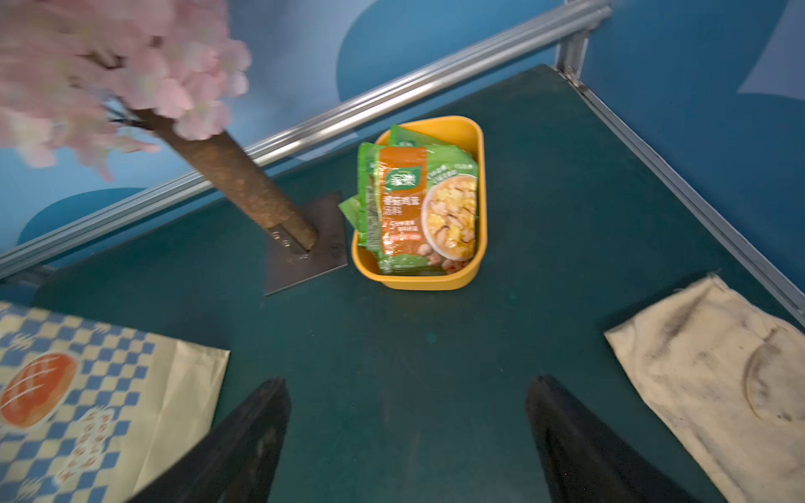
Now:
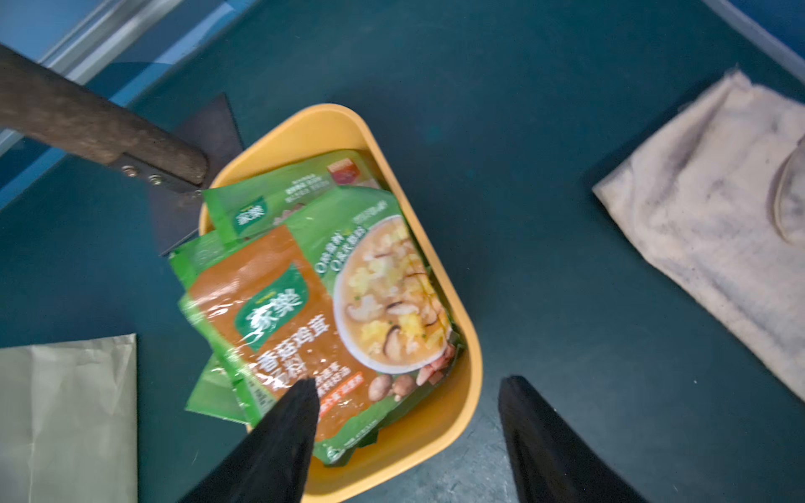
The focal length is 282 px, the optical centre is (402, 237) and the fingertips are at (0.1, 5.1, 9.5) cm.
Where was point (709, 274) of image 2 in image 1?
[694, 426]
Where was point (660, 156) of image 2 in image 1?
[658, 322]
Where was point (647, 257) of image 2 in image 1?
[644, 399]
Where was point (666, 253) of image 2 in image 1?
[659, 399]
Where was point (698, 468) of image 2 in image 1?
out of view
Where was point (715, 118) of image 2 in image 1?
[699, 305]
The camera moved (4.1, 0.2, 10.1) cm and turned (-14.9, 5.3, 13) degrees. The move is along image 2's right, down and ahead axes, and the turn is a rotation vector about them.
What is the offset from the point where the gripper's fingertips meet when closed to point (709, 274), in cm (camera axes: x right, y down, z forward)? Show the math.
Match in image 1: (694, 426)
Lens distortion: small
Without the rotation = (694, 426) rotated by (14.9, -5.3, -13) degrees = (642, 271)
Disparity in x = 642 - 709 = -67 px
Pixels from centre = 642 - 402 = 240 px
Depth = (focal length * move right - pixels from centre * move ahead) / disparity = (282 * 4.1 - 240 * 10.1) / (-67) = (1156.2 - 2424) / (-67) = -1267.8 / (-67) = 18.9 cm
Right of the camera = (x - centre x) * depth / focal length = (709 - 402) * 18.9 / 282 = 20.6 cm
Down from the camera = (y - centre y) * depth / focal length = (274 - 237) * 18.9 / 282 = 2.5 cm
Offset = (right, down, depth) - fingertips = (20.6, 2.5, 18.9) - (0.1, 5.1, 9.5) = (20.5, -2.6, 9.4) cm
Between the fingers? no
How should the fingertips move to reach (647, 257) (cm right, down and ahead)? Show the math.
Match in image 1: (644, 399)
Lens distortion: small
Without the rotation = (644, 399) rotated by (14.9, -5.3, -13) degrees = (603, 260)
Disparity in x = 603 - 647 = -44 px
Pixels from centre = 603 - 402 = 201 px
Depth = (focal length * move right - pixels from centre * move ahead) / disparity = (282 * 4.1 - 201 * 10.1) / (-44) = (1156.2 - 2030.1) / (-44) = -873.9 / (-44) = 19.9 cm
Right of the camera = (x - centre x) * depth / focal length = (647 - 402) * 19.9 / 282 = 17.3 cm
Down from the camera = (y - centre y) * depth / focal length = (257 - 237) * 19.9 / 282 = 1.4 cm
Offset = (right, down, depth) - fingertips = (17.3, 1.4, 19.9) - (0.1, 5.1, 9.5) = (17.2, -3.7, 10.4) cm
Between the fingers? no
